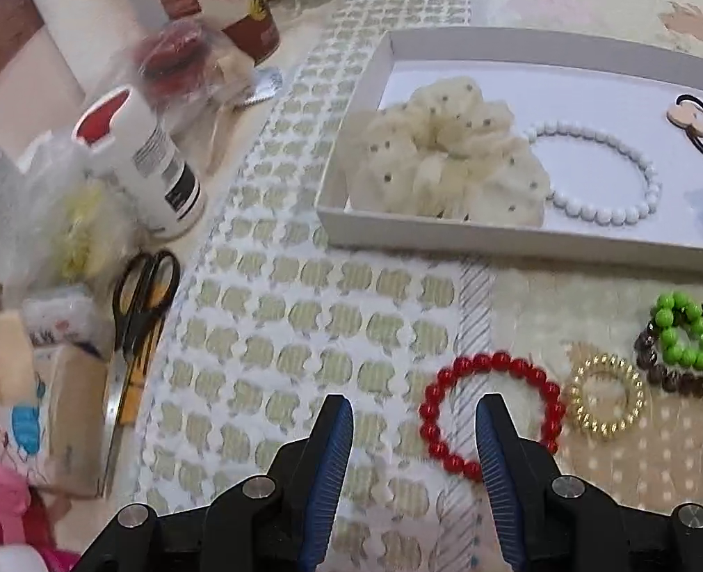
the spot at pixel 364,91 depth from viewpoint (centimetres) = 28.9
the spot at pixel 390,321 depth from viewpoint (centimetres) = 22.0
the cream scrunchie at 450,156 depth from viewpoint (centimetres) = 23.1
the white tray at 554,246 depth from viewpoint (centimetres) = 19.7
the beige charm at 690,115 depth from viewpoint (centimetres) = 23.3
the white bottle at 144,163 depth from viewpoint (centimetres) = 24.3
